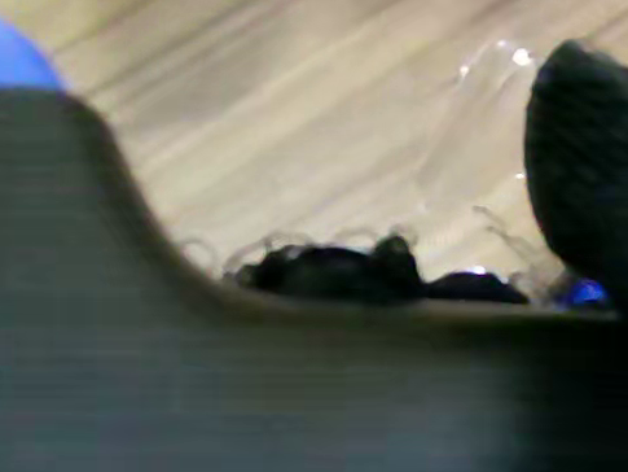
Find the distance between the spot at pixel x=236, y=95 and the camera. Answer in mm. Return JSON.
Answer:
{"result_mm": 123}
Please report the distance between the lens and the spot at pixel x=213, y=226. Answer in mm. Return JSON.
Answer:
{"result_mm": 148}
Is the spot at pixel x=285, y=55 less than 87 mm from the camera? Return JSON.
Answer:
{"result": false}
Determine whether the spot at pixel x=425, y=253 is positioned farther from the camera than the spot at pixel x=241, y=18. Return JSON.
Answer:
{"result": true}
At what distance from the camera does the spot at pixel x=459, y=92 appear? Answer in mm. Return JSON.
Answer:
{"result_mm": 155}
